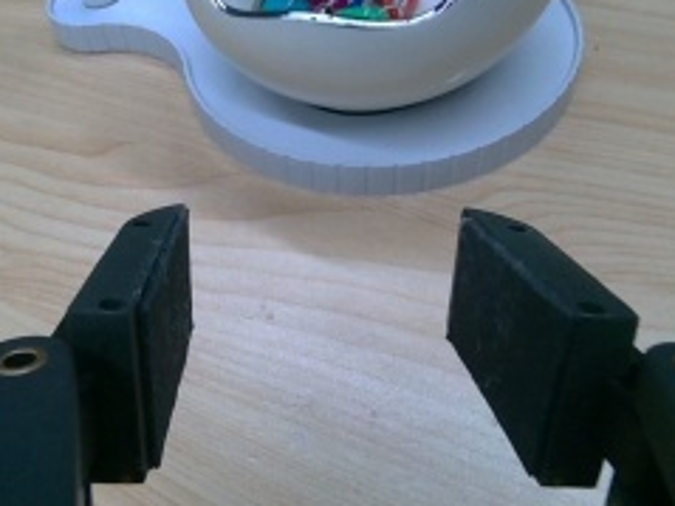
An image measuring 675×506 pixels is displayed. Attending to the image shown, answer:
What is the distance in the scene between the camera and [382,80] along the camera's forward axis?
19.1 centimetres

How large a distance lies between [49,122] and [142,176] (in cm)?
6.3

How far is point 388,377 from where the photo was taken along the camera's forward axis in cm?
18.7

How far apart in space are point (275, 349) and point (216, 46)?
0.104m

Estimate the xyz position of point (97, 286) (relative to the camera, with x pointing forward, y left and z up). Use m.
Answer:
(0.077, 0.031, -0.004)

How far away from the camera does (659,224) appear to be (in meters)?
0.215

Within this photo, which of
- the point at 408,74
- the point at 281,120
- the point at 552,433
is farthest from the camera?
the point at 281,120

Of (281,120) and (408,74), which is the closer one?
(408,74)

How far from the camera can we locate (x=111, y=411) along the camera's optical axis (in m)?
0.074

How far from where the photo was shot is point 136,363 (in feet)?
0.239

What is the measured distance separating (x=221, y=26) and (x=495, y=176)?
111 millimetres

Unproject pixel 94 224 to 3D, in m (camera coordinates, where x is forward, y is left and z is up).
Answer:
(0.228, 0.094, 0.011)

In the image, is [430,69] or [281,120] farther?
[281,120]

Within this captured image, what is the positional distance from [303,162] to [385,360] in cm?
7.8

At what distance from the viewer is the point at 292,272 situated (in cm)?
21.1

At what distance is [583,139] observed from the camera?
0.240 m

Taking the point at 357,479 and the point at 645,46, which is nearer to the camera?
the point at 357,479

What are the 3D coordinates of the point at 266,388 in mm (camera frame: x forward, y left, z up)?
(187, 22, -41)

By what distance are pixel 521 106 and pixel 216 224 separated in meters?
0.121

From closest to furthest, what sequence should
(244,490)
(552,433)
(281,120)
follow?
1. (552,433)
2. (244,490)
3. (281,120)

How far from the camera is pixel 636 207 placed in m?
0.220

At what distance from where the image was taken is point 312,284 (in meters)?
0.208

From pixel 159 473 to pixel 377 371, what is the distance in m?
0.070
